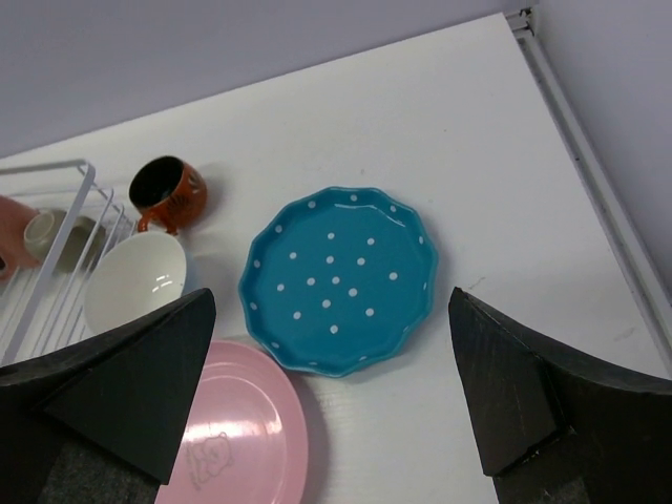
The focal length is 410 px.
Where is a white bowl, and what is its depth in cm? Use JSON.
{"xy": [145, 273], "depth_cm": 44.4}
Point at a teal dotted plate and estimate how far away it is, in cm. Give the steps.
Position in the image: (337, 286)
Opposite edges: (246, 320), (431, 242)
Size in pixels = √((431 - 246)² + (320 - 242)²) = 201 px
Actual size ≈ 19.1 cm
Depth = focal length × actual size / size in pixels = 410 × 19.1 / 201 = 39.0 cm
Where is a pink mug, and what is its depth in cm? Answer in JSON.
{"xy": [15, 214], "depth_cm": 46.5}
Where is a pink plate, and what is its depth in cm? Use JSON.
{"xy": [244, 450], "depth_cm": 36.0}
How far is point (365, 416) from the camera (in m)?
0.354
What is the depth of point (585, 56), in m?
0.444
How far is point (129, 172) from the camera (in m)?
0.572
